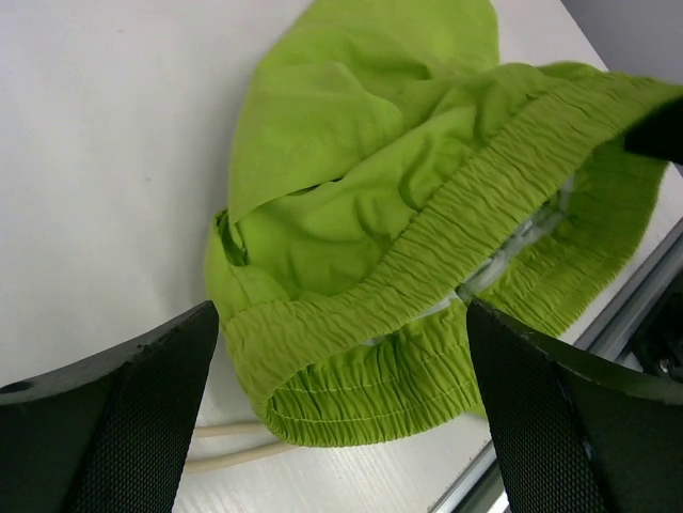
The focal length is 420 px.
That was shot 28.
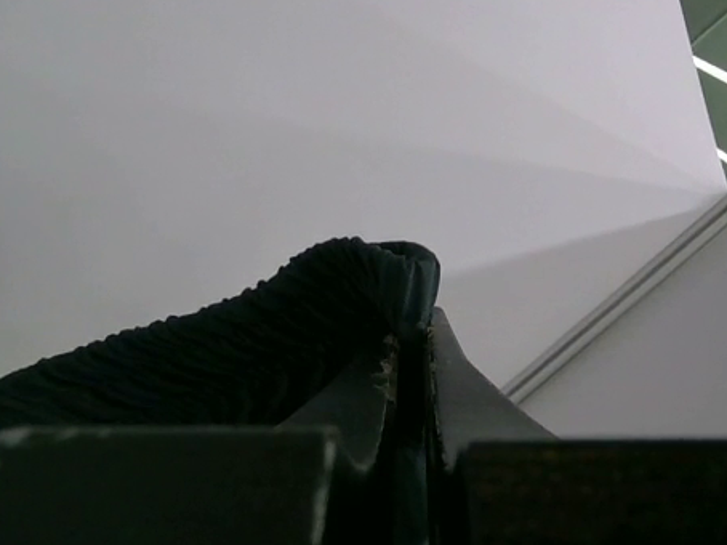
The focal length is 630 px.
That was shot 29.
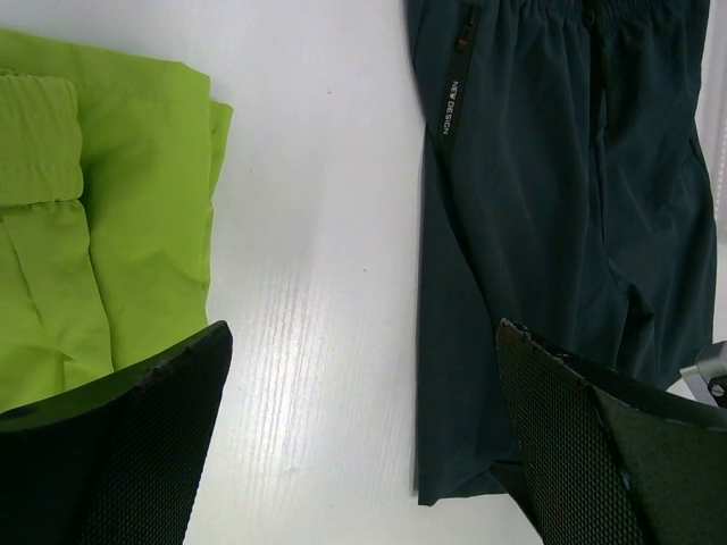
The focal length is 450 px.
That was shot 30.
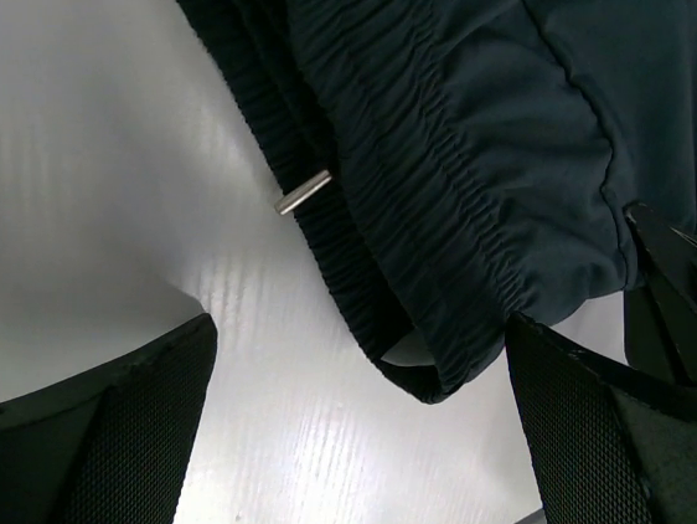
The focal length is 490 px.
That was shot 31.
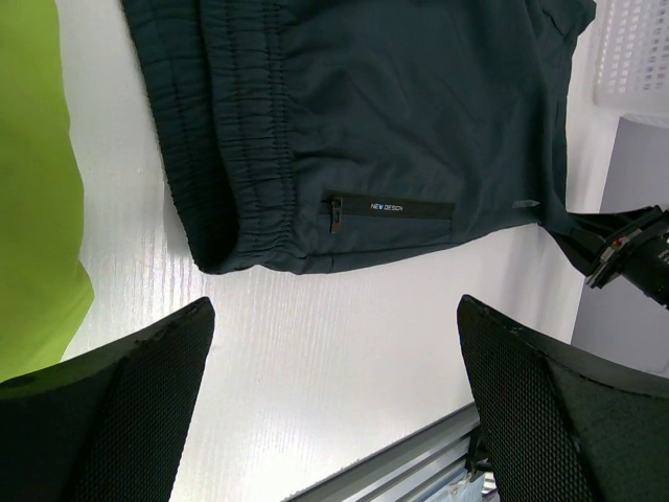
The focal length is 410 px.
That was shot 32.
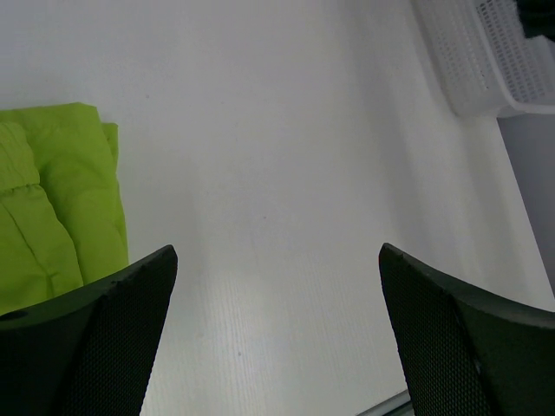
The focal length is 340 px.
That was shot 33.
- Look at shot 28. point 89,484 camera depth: 8 centimetres.
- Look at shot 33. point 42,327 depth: 7 centimetres.
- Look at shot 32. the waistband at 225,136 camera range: 19 centimetres.
